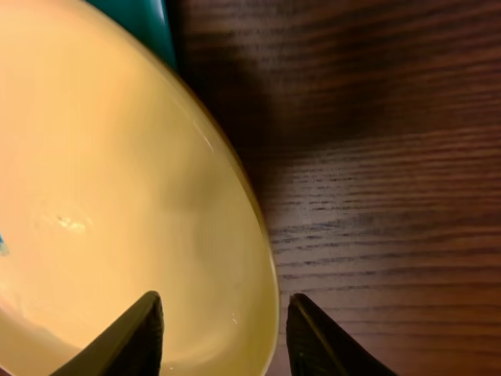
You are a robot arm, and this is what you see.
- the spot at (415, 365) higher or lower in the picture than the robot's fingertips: lower
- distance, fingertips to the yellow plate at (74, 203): 0.086 metres
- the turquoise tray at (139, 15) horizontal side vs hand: left
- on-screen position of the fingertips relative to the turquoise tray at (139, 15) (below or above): below
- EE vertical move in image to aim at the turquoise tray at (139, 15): up
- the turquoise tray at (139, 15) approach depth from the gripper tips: 0.044 metres
